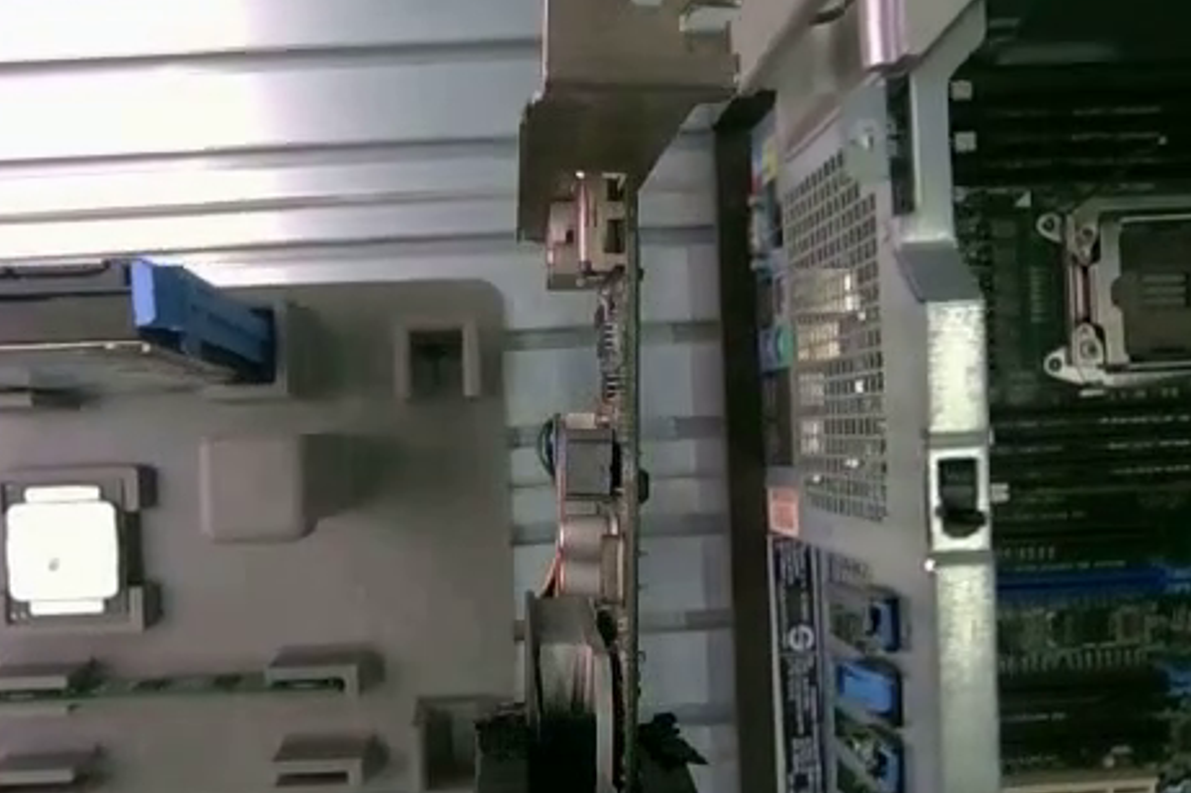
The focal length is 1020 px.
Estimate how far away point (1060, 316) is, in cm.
40.4
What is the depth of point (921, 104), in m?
0.27
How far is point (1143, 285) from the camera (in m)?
0.40
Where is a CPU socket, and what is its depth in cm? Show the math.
Pixel: (1163, 272)
Endpoints: (1159, 197), (1168, 383)
Span in the image = sqrt((1168 - 1159)^2 + (383 - 197)^2) = 186 px
Real span ≈ 7.4 cm
Distance = focal length * real span / span in the image = 1020 * 7.4 / 186 = 40.6 cm
